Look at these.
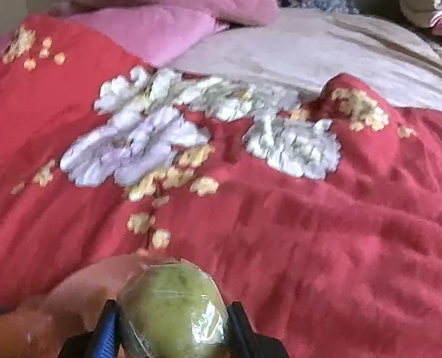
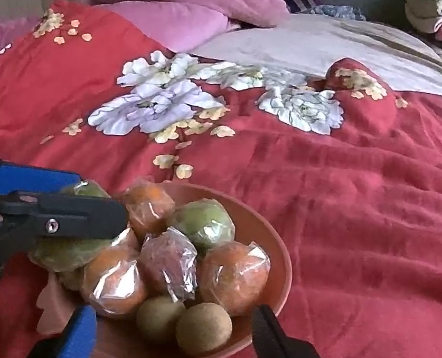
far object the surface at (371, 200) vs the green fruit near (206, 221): The surface at (371, 200)
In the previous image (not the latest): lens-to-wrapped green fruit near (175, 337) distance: 9 cm
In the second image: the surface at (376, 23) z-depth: 147 cm
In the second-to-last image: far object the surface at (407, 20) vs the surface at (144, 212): The surface at (407, 20)
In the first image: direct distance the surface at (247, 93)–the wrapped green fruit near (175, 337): 41 cm
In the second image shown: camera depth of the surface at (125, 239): 18 cm
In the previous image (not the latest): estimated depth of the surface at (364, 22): 117 cm
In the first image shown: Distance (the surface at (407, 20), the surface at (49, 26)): 168 cm
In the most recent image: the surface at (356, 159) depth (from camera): 27 cm
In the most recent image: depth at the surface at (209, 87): 43 cm
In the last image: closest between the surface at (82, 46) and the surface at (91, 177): The surface at (91, 177)
